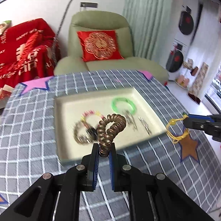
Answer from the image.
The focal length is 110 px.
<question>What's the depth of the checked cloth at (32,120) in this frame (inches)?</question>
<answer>10.5 inches.</answer>
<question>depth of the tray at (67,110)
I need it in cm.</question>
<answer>31.6 centimeters.</answer>
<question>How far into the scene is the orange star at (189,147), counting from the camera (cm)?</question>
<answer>28.0 centimeters.</answer>
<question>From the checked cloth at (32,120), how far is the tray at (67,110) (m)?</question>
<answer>0.119 meters.</answer>
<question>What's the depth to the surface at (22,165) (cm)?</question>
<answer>17.1 centimeters.</answer>
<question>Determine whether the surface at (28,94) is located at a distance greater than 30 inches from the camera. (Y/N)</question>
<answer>N.</answer>
